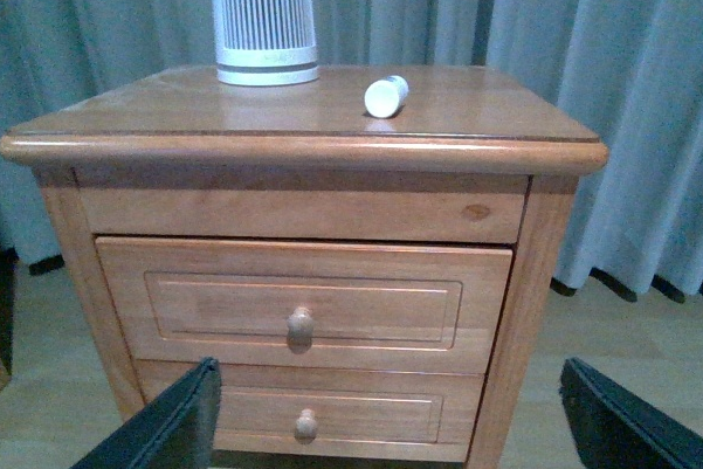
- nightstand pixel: (303,220)
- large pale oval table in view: False.
